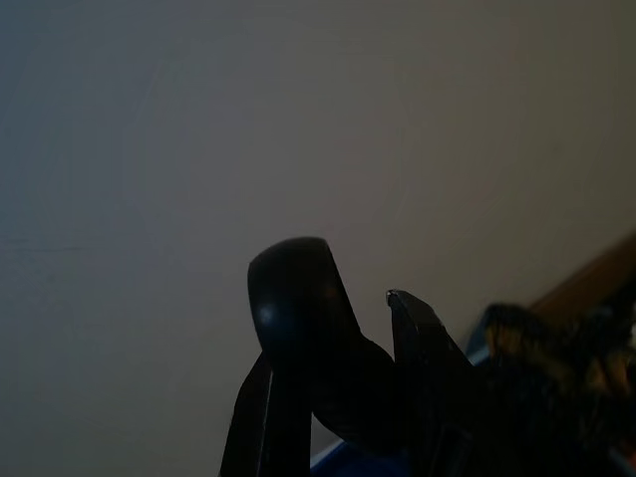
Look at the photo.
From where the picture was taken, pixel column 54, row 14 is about 279 millimeters away.
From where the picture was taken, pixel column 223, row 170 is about 379 millimeters away.
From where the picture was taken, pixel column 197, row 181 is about 376 millimeters away.
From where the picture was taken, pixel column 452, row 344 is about 84 millimeters away.
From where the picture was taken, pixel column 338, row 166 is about 420 millimeters away.
